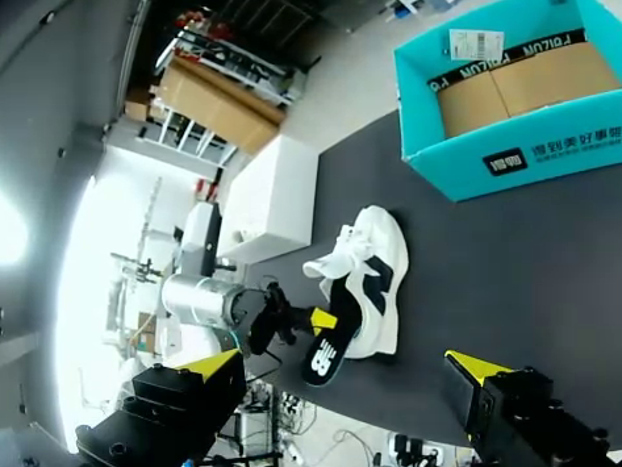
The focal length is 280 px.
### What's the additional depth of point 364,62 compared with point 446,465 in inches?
63.2in

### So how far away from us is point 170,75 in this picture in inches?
108.5in

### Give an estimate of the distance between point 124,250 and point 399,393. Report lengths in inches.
192.4in

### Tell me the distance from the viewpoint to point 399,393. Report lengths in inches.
16.2in

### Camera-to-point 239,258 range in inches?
37.1in

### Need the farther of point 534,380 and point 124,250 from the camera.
point 124,250

